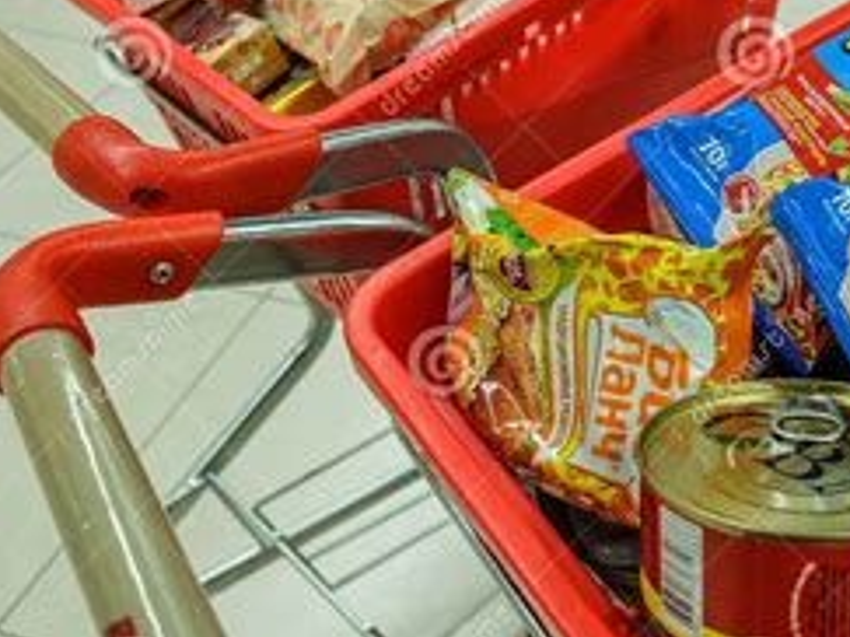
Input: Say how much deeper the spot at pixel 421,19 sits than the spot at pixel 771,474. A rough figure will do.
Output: Roughly 24 cm
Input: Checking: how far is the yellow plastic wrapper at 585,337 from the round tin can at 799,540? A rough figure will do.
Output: Roughly 13 cm
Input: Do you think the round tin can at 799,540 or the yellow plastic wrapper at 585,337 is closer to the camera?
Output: The round tin can
